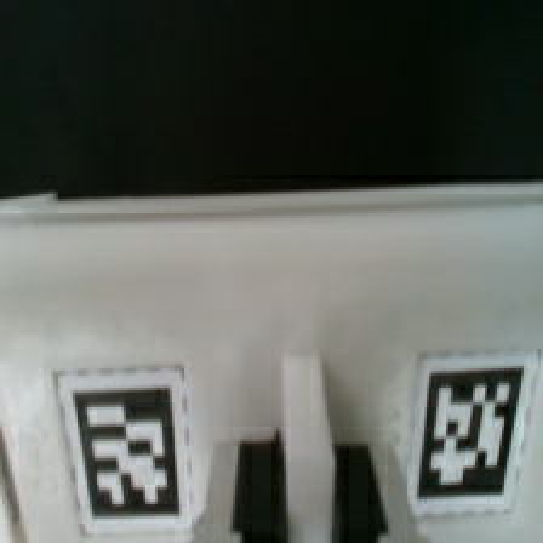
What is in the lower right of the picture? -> It is a square black-and-white marker with a blocky pattern, like a fiducial tag.
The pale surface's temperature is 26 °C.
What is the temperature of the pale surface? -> 26 °C
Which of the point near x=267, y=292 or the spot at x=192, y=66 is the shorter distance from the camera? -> point near x=267, y=292
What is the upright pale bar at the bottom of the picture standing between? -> Two dark gripper pads
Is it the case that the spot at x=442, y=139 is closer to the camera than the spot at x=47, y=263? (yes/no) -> no
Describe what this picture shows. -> A gripper reaches toward an upright pale bar in front of a pale surface, with a black-and-white patterned marker on each side and a dark area above.
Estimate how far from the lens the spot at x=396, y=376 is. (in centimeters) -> 10.8
